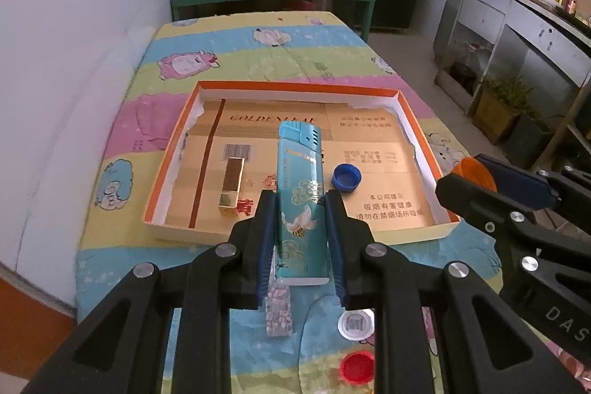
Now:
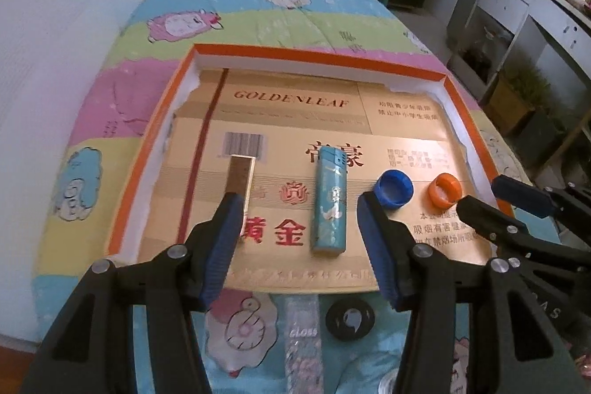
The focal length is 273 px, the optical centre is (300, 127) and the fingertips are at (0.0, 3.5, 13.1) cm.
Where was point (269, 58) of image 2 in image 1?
[257, 89]
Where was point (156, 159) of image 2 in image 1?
[175, 164]
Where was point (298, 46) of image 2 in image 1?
[279, 78]
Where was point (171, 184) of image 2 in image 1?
[186, 180]
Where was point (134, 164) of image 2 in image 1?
[160, 169]
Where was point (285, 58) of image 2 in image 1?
[269, 89]
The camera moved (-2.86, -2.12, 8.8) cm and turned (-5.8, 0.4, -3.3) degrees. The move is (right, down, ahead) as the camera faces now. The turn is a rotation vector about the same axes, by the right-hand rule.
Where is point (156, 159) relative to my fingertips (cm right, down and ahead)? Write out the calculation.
Same point in image 1: (175, 164)
Lens distortion: large, but it mostly cancels out here
Without the rotation = (175, 164) rotated by (5.8, -0.4, 3.3) degrees = (172, 129)
Shift in y = 129 - 159 = -30 px
Pixels from centre = 129 - 127 = 2 px
Depth = (focal length * move down - pixels from centre * move ahead) / shift = (273 * (-2.12) - 2 * 8.8) / (-30) = (-578.76 - 17.6) / (-30) = -596.36 / (-30) = 19.9 cm
Right of the camera: about -11.8 cm
Down from the camera: about 2.6 cm
Offset = (right, down, depth) - fingertips = (-11.8, 2.6, 19.9) - (0.0, 3.5, 13.1) = (-11.8, -0.9, 6.8) cm
If I closed now, would that point be between the fingertips? no
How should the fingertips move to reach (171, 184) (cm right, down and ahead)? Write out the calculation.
Same point in image 1: (186, 180)
Lens distortion: large, but it mostly cancels out here
Without the rotation = (186, 180) rotated by (5.8, -0.4, 3.3) degrees = (183, 145)
Shift in y = 145 - 184 = -39 px
Pixels from centre = 145 - 127 = 18 px
Depth = (focal length * move down - pixels from centre * move ahead) / shift = (273 * (-2.12) - 18 * 8.8) / (-39) = (-578.76 - 158.4) / (-39) = -737.16 / (-39) = 18.9 cm
Right of the camera: about -9.9 cm
Down from the camera: about 4.4 cm
Offset = (right, down, depth) - fingertips = (-9.9, 4.4, 18.9) - (0.0, 3.5, 13.1) = (-9.9, 0.9, 5.8) cm
If I closed now, would that point be between the fingertips? no
